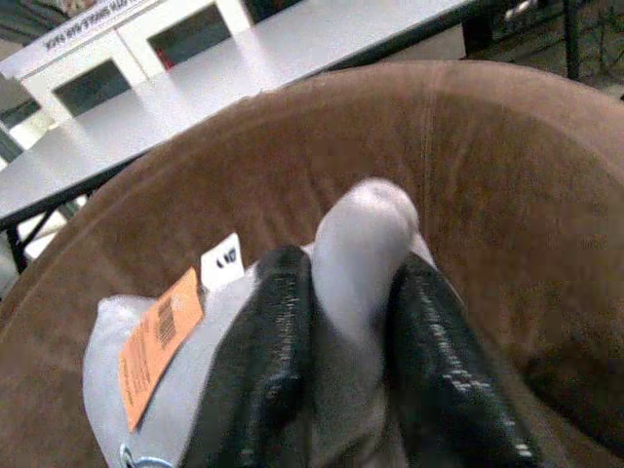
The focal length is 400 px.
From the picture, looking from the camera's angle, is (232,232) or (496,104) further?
(232,232)

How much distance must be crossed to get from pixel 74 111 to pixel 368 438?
1421mm

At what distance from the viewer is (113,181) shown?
550 millimetres

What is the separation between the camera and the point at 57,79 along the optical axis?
1157 mm

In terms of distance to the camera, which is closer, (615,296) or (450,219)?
(615,296)

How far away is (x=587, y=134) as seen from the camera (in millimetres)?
316

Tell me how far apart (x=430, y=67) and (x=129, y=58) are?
1.006 metres

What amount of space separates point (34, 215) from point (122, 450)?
0.634m

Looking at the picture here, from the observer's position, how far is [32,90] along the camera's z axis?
3.847ft

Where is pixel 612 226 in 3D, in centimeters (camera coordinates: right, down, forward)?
(22.7, -0.4, 29.7)

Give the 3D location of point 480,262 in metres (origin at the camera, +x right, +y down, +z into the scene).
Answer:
(0.167, 0.031, 0.392)

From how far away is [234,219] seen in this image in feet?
1.638

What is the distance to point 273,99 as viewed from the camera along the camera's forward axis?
0.512 meters

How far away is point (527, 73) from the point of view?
36.2 cm

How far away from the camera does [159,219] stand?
1.672 feet

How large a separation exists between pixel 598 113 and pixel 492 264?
15.4 centimetres

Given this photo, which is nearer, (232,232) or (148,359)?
(148,359)
